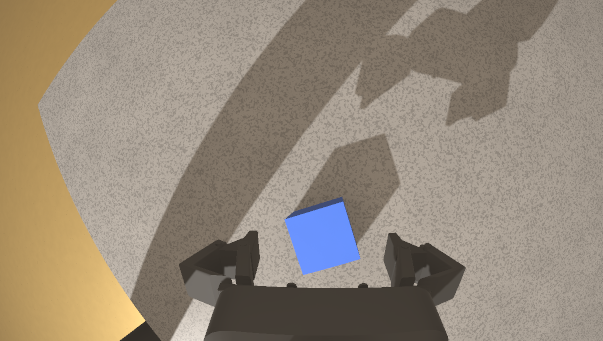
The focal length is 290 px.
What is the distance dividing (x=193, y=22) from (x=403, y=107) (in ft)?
0.832

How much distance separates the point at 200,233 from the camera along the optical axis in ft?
0.951

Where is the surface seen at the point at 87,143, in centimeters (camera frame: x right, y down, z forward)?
(-28.6, -4.1, 31.4)

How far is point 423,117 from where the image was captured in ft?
0.861

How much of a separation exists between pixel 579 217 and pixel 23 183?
8.153 feet

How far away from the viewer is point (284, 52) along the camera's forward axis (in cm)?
28.0

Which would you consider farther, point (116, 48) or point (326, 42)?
point (116, 48)

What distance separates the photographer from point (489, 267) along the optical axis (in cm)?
25.0

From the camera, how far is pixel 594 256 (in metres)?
0.227

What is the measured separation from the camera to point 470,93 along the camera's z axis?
0.839 ft

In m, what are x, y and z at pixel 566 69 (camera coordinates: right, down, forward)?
(0.326, -0.134, 0.237)

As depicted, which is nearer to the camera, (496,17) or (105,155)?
(496,17)

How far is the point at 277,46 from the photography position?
0.281 metres

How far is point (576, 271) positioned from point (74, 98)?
0.719 metres

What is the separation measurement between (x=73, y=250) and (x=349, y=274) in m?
1.698

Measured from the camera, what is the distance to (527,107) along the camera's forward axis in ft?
0.808
